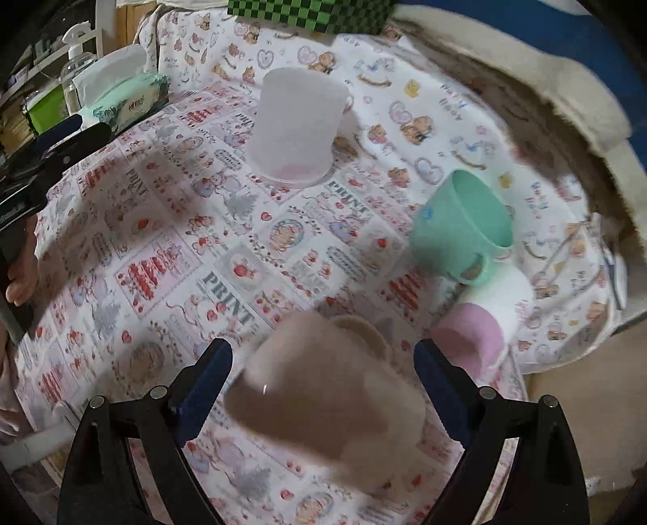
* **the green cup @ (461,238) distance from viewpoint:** 0.187 m.
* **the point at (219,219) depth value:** 0.210 m.
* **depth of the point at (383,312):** 0.217 m.
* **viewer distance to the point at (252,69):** 0.255 m.
